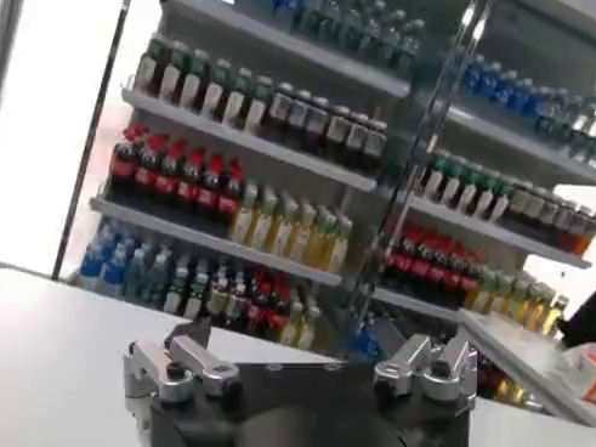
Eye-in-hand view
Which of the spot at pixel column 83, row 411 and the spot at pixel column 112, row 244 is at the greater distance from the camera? spot at pixel column 112, row 244
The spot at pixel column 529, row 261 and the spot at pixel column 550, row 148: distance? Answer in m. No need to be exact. 0.7
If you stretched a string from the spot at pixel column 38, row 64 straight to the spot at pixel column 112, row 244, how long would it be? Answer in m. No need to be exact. 1.0
